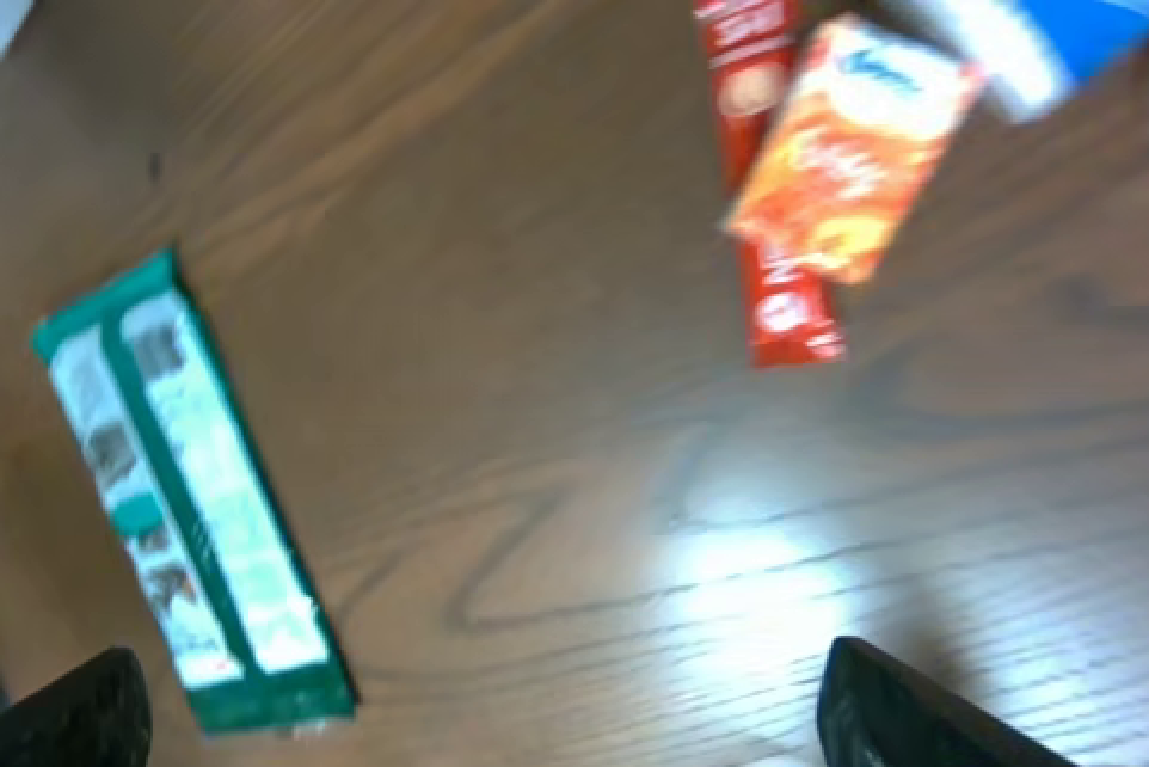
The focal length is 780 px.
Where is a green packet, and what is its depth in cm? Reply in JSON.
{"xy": [125, 345], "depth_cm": 47.1}
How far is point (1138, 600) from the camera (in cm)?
28.1
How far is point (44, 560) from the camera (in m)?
0.601
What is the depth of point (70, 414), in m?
0.501
